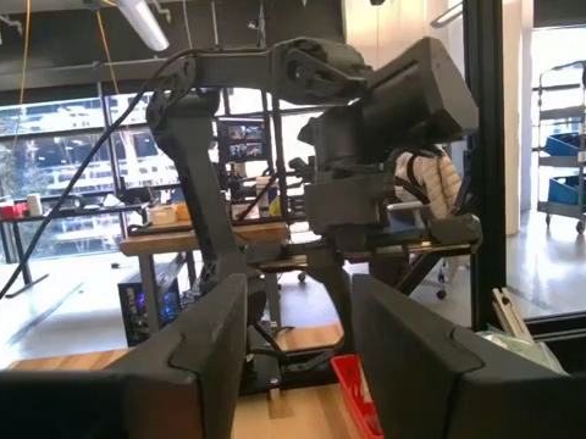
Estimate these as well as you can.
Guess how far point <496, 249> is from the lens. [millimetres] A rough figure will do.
Point <496, 249> is at a depth of 540 mm.
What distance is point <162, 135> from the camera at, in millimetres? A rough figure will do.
From the lens, point <162, 135> is about 507 mm away.
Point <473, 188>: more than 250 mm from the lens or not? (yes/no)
Yes
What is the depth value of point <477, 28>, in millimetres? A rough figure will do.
The depth at point <477, 28> is 500 mm.
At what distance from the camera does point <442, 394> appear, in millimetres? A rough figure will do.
Measured from the camera, point <442, 394> is 63 mm away.
